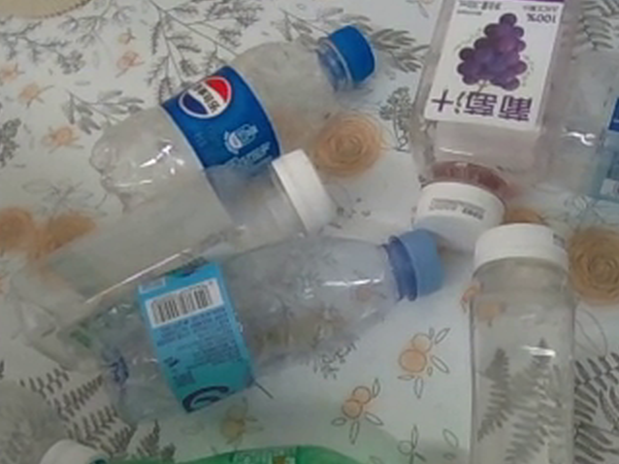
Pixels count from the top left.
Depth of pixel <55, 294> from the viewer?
Pixel <55, 294> sits about 13.8 in away.
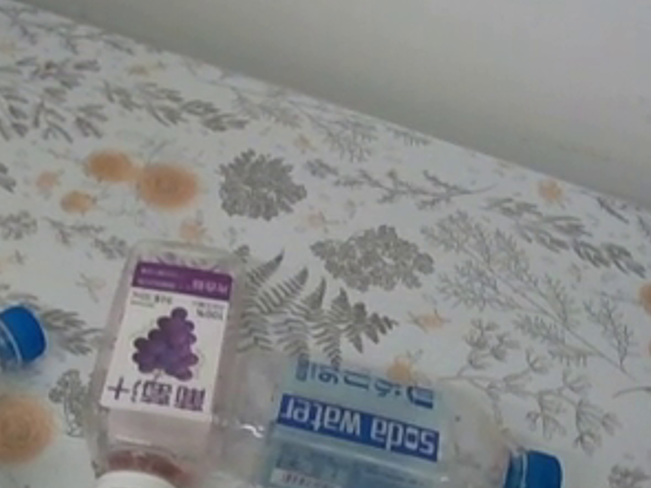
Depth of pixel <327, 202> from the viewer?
Pixel <327, 202> sits about 22.5 in away.
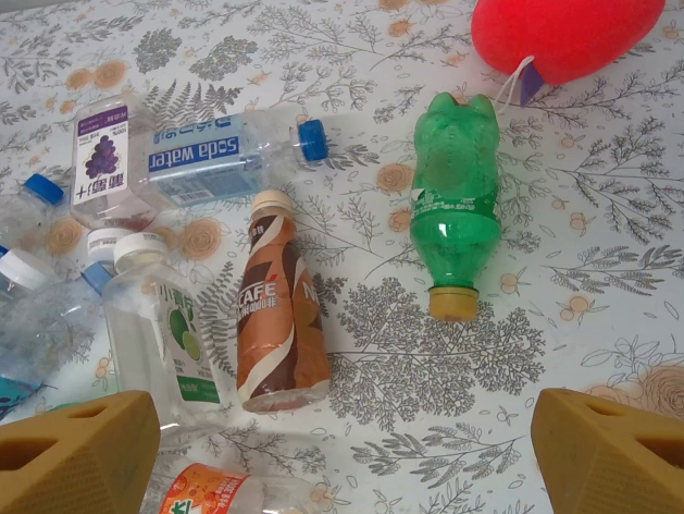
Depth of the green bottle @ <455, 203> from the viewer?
The green bottle @ <455, 203> sits about 10.7 in away.
